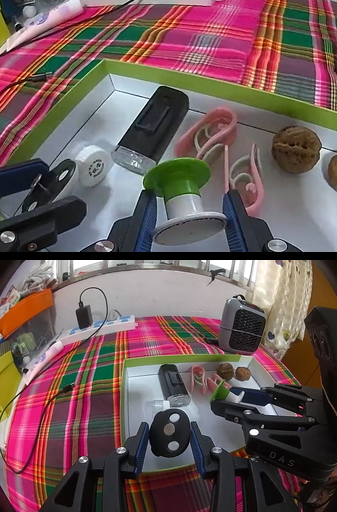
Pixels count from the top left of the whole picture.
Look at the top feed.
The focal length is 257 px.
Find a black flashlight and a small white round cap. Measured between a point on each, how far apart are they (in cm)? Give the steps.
Black flashlight: pixel (154, 131), depth ≈ 16.0 cm
Small white round cap: pixel (93, 166), depth ≈ 15.1 cm
Gap in the image plane ≈ 4.3 cm
Depth gap = 16.0 - 15.1 = 0.9 cm
Total distance = √(gap in the image plane² + depth gap²) = √(4.3² + 0.9²) = 4.4 cm
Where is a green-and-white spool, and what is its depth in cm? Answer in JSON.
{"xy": [182, 192], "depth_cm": 10.9}
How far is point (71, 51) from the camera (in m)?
0.290
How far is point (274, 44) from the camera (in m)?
0.251
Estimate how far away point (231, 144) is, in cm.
16.9
